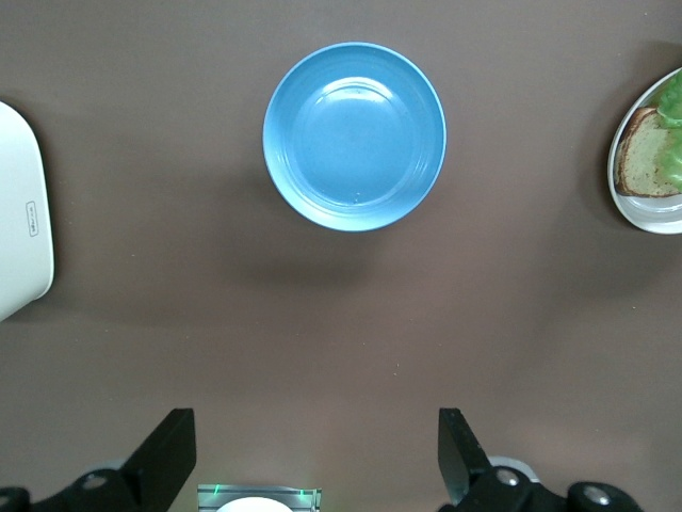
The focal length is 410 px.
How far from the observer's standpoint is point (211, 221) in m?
0.496

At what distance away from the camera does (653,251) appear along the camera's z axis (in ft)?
1.798

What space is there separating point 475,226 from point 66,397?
23.82 inches

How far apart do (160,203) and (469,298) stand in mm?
409

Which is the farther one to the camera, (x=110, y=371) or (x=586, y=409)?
(x=586, y=409)

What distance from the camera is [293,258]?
1.706 feet

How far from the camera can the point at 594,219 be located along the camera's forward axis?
20.71 inches

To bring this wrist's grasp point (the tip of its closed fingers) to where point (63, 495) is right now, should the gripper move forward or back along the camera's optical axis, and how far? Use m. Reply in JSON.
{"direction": "back", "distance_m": 0.064}

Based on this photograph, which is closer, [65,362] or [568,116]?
[568,116]

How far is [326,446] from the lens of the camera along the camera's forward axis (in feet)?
2.086

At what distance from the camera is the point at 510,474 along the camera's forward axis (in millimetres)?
104

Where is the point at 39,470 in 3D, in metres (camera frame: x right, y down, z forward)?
(-0.459, 0.317, 0.618)

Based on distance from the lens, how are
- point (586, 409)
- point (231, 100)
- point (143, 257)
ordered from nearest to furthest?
point (231, 100) → point (143, 257) → point (586, 409)

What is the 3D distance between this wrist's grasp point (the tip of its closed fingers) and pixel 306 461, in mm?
544

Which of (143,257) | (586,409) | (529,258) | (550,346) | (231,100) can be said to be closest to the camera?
(231,100)

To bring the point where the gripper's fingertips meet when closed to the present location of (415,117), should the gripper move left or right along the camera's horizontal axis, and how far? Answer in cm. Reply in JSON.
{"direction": "right", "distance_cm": 8.8}

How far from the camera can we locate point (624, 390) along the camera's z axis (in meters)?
0.632

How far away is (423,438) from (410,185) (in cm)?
40.3

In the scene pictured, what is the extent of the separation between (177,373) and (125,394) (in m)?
0.083

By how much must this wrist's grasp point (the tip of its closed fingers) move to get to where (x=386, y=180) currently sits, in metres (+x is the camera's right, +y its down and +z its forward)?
(0.059, -0.155, 0.318)

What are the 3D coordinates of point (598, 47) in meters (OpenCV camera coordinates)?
(0.280, -0.235, 0.452)

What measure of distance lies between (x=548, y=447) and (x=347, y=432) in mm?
331

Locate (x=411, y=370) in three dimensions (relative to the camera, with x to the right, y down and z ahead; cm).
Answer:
(9.7, 15.8, 59.3)

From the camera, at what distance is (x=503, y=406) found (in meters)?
0.628

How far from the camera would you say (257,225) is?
501mm

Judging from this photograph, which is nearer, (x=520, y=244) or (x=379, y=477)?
(x=520, y=244)

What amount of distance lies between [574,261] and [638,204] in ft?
0.329
